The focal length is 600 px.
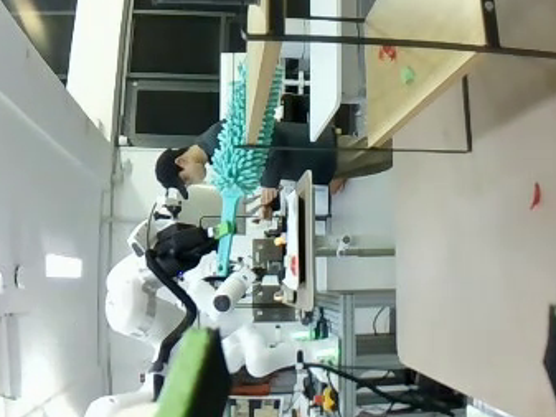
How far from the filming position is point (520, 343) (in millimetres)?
744

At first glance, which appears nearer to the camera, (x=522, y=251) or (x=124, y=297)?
(x=522, y=251)

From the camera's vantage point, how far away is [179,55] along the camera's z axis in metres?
5.910

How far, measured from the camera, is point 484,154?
2.864ft

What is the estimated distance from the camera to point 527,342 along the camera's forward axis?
28.55 inches

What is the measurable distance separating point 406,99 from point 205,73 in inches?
217.49

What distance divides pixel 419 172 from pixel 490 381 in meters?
0.502

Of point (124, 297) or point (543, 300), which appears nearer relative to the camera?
point (543, 300)

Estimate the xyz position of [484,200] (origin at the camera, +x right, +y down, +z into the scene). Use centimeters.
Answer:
(31.1, -1.0, 87.5)

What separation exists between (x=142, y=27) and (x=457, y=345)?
5559mm

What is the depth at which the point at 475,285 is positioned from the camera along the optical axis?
0.908m

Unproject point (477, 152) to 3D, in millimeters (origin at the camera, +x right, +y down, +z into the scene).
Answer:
(311, -85, 901)

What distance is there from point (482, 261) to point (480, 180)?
0.411 ft

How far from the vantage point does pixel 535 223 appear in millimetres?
711

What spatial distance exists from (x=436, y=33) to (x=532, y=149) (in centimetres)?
24.5

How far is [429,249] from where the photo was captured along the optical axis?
1.142 metres

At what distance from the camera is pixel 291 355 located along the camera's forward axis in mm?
2721

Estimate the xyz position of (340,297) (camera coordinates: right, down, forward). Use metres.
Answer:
(0.320, 0.463, 3.075)

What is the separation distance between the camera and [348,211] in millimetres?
3738

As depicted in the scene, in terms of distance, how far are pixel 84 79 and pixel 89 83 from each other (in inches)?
2.37
